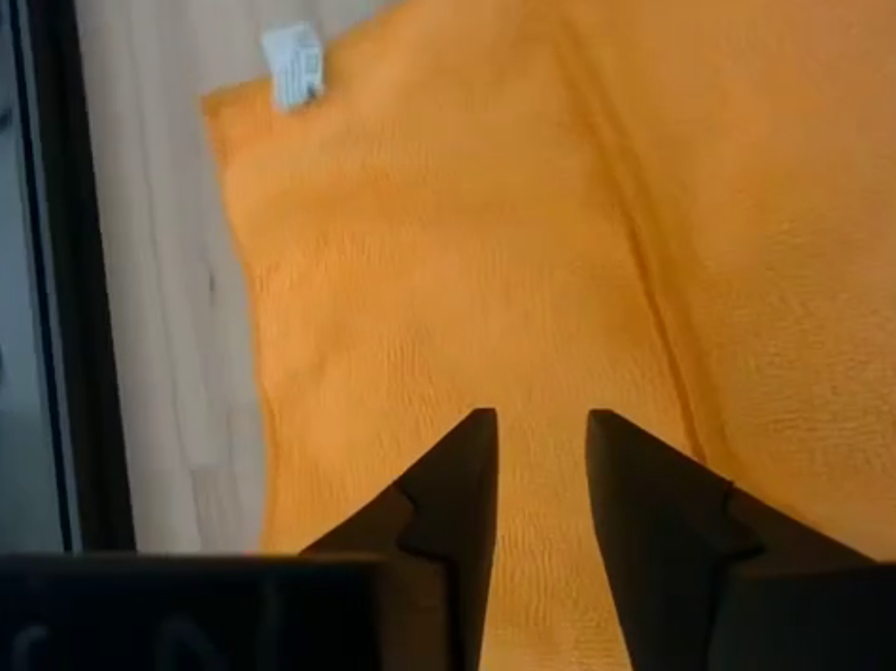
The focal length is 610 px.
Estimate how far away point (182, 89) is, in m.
0.23
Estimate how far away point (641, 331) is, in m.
0.14
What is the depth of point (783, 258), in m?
0.13
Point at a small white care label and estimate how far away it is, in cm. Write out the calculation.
Position in the image: (293, 48)
Edges: (288, 27), (304, 101)
Span in the image = sqrt((304 - 288)^2 + (101 - 27)^2) = 76 px
Actual span: about 2.4 cm
Distance = focal length * actual span / span in the image = 610 * 2.4 / 76 = 19.3 cm
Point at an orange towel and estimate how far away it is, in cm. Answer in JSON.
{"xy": [706, 208], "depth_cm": 13.7}
